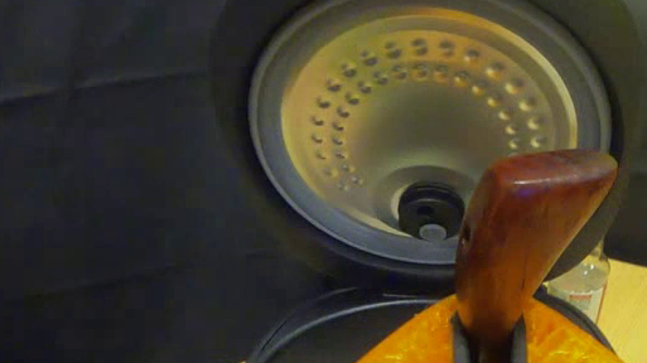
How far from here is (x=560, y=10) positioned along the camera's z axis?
119 millimetres

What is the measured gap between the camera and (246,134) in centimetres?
20.7

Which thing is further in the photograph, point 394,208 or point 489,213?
point 394,208

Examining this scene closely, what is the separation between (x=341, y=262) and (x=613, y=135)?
0.166 meters

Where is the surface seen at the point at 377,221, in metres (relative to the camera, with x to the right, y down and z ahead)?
(0.030, 0.026, 0.234)

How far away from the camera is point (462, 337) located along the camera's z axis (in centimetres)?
10.6

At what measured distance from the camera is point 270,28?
16.5 centimetres

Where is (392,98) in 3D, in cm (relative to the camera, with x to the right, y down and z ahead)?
(3.2, -4.4, 18.7)

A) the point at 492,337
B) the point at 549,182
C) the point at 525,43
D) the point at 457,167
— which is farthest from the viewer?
the point at 457,167

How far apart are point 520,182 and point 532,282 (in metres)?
0.037

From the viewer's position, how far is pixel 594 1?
10.9 cm

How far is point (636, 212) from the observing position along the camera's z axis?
48.9 cm

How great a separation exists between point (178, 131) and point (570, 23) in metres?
0.849

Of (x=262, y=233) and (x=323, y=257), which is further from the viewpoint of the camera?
(x=262, y=233)

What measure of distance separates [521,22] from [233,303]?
2.902ft

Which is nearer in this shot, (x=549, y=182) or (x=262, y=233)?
(x=549, y=182)

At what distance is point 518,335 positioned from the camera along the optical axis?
0.097m

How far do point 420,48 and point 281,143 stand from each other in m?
0.090

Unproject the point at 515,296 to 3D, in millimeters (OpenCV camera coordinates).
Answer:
(46, 35, 93)

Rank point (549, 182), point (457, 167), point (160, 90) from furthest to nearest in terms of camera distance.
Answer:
1. point (160, 90)
2. point (457, 167)
3. point (549, 182)

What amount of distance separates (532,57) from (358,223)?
14.0 centimetres

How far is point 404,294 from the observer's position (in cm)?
24.0

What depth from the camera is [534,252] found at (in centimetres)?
8.3
